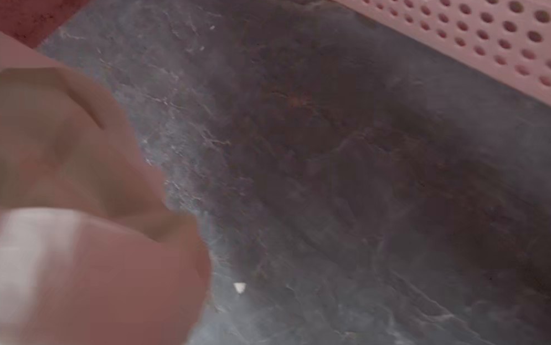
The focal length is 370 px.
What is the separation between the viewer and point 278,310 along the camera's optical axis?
11.43 inches

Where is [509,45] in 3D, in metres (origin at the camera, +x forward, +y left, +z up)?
(0.304, -0.147, 0.078)

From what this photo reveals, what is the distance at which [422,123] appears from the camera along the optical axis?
0.332 meters

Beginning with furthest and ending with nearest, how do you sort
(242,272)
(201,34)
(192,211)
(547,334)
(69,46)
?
(69,46), (201,34), (192,211), (242,272), (547,334)

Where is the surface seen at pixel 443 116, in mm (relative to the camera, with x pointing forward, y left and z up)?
(332, -120, 39)

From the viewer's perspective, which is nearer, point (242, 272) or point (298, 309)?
point (298, 309)

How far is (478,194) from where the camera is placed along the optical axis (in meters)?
0.300

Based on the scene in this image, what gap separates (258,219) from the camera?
1.070ft

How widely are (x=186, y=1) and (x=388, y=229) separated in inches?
14.34

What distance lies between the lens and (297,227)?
31.6 cm

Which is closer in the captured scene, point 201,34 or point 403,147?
point 403,147

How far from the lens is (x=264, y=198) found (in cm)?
33.4

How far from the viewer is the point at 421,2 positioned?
1.071 ft

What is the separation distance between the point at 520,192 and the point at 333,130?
5.02 inches

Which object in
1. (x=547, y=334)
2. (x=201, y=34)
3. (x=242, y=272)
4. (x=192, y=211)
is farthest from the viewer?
(x=201, y=34)

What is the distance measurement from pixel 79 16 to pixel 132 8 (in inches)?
4.48

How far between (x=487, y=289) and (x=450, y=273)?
0.064 ft

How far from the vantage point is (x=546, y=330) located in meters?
0.259

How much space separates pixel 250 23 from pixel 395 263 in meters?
0.281

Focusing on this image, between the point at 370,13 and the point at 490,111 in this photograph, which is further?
the point at 370,13

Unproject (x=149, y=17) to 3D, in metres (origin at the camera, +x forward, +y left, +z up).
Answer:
(0.494, 0.175, 0.200)

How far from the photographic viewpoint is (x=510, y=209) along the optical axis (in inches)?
11.50

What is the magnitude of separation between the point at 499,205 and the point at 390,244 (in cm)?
6.9
